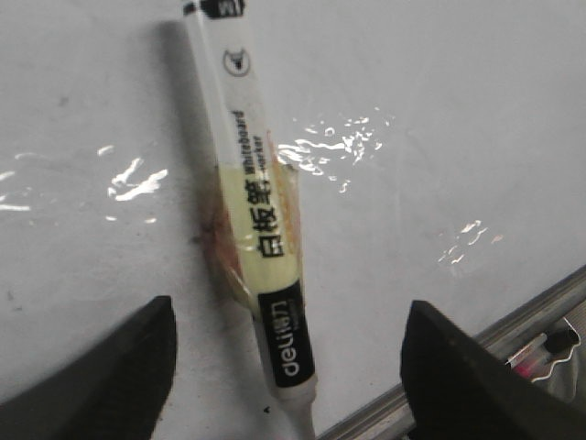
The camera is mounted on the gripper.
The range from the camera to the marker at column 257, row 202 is 11.0 centimetres.
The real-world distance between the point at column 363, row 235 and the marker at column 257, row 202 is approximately 7.7 centimetres.
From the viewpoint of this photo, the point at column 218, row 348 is 13.4 centimetres away.
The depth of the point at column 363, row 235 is 17.8 centimetres.
